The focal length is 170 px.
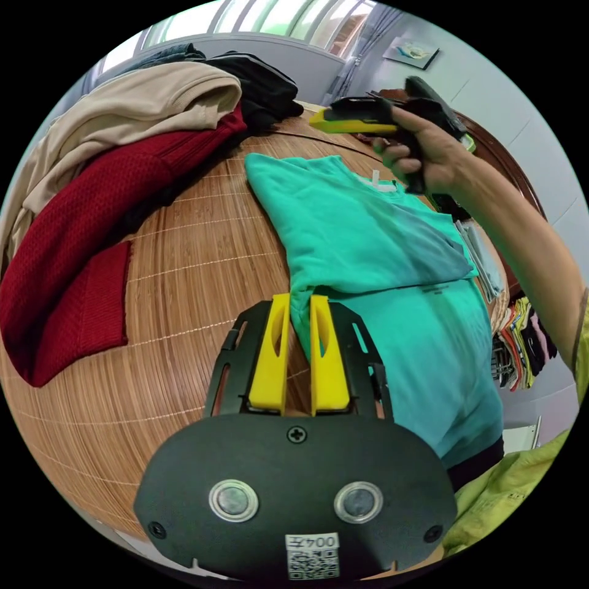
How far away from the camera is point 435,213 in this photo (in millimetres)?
402

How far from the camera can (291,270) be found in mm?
178

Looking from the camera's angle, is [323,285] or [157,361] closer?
[157,361]

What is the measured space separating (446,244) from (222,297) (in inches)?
20.00

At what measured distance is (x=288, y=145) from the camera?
12.92 inches

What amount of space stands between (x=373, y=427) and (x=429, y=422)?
9.54 inches

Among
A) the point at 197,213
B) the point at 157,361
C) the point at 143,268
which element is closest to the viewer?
the point at 157,361

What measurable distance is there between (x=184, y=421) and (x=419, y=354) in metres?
0.29

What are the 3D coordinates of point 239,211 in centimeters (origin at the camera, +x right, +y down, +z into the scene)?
(-7.5, -11.7, 20.8)

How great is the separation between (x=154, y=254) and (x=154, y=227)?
44 millimetres

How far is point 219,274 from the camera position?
0.17 m

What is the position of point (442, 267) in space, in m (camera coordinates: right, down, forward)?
(0.316, -0.069, 0.291)

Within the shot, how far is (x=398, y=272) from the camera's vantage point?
0.744 ft

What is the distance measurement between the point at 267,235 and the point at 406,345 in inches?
9.07

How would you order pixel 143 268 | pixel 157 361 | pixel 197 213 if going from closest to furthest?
pixel 157 361, pixel 143 268, pixel 197 213

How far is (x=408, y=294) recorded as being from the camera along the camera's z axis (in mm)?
238

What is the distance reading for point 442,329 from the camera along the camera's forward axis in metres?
0.24

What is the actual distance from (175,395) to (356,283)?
214 mm

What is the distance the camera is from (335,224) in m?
0.22

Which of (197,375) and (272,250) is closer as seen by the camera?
(197,375)

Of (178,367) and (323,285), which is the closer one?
(178,367)

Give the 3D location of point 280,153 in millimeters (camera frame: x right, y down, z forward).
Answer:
(-34, -316, 298)

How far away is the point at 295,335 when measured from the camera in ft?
0.56
